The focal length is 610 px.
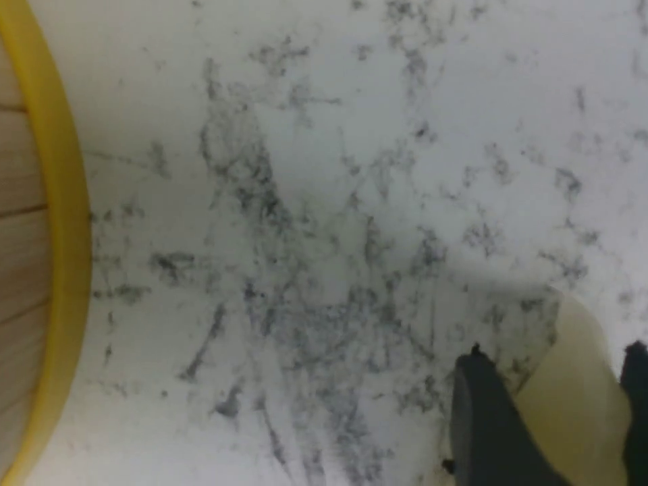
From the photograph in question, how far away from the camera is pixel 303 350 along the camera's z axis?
0.415 feet

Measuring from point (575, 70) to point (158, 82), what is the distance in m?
0.077

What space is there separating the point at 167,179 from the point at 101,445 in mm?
60

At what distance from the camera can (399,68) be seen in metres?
0.113

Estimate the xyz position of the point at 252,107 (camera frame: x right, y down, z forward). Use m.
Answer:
(-0.014, -0.026, 0.117)

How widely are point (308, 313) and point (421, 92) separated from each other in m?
0.048

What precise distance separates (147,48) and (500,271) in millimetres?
79

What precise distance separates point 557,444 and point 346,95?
0.248 ft

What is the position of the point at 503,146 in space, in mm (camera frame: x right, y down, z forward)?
(33, -18, 114)

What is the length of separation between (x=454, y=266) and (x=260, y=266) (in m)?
0.038

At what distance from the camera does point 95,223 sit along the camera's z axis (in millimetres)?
126

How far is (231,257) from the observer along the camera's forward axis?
4.90 inches

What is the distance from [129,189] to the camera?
124 mm

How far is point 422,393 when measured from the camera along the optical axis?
126 mm

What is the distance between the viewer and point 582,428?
113 millimetres

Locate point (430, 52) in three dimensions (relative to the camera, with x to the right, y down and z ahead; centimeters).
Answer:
(1.9, -3.4, 11.2)

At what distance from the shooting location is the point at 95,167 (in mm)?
124

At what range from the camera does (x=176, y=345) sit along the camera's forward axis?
0.128m
